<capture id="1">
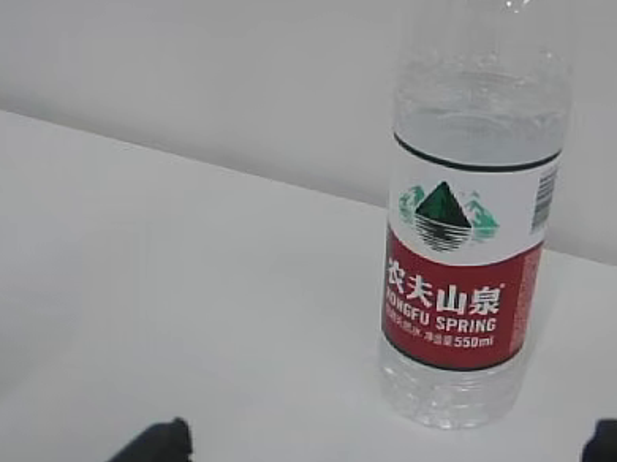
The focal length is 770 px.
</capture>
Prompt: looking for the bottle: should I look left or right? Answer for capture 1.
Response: right

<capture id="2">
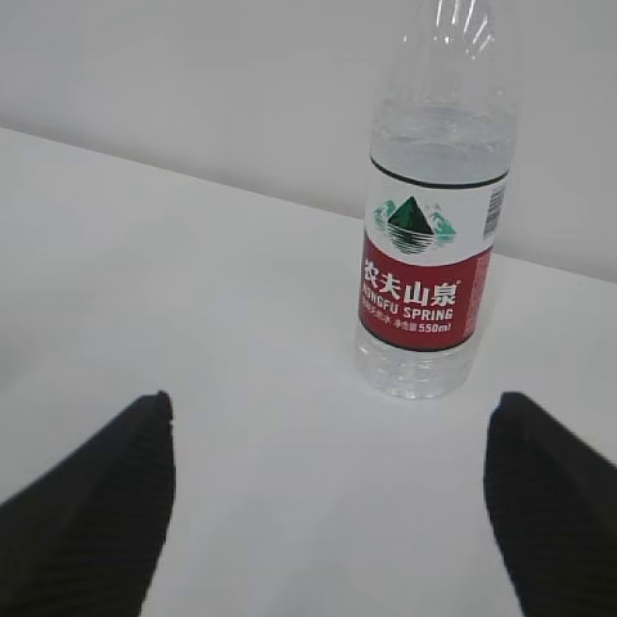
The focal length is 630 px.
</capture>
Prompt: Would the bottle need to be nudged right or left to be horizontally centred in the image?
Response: left

